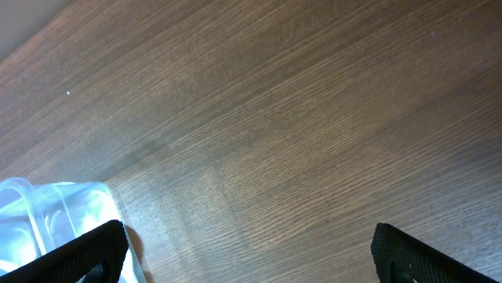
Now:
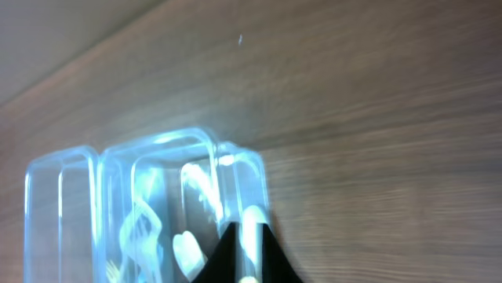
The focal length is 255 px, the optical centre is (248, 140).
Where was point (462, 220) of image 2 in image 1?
[244, 182]
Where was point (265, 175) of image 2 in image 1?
[115, 199]
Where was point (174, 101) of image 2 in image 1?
[23, 160]
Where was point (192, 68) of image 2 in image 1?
[33, 126]
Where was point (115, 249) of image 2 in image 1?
out of view
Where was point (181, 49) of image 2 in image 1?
[18, 112]
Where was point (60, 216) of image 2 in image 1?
out of view
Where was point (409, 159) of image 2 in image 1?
[205, 151]
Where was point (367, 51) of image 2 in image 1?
[160, 81]
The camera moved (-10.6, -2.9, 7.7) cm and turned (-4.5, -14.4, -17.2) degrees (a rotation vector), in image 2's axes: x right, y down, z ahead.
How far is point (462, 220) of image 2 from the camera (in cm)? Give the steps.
Match in image 1: (244, 182)
Lens distortion: small
Corrected for the turn = (244, 182) rotated by (4.5, 14.4, 17.2) degrees = (298, 169)
Parallax in x = 298 − 462 = -164 px
Pixels from centre = 298 − 248 = 50 px
Depth = (focal length × move right − pixels from centre × move ahead) ÷ parallax = (255 × (-10.6) − 50 × 7.7) ÷ (-164) = (-2703 − 385) ÷ (-164) = -3088 ÷ (-164) = 18.8 cm
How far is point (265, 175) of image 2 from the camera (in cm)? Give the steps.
Match in image 1: (115, 199)
Lens distortion: small
Corrected for the turn = (115, 199) rotated by (4.5, 14.4, 17.2) degrees = (181, 145)
Parallax in x = 181 − 265 = -84 px
Pixels from centre = 181 − 248 = -67 px
Depth = (focal length × move right − pixels from centre × move ahead) ÷ parallax = (255 × (-10.6) − (-67) × 7.7) ÷ (-84) = (-2703 − (-515.9)) ÷ (-84) = -2187.1 ÷ (-84) = 26.0 cm
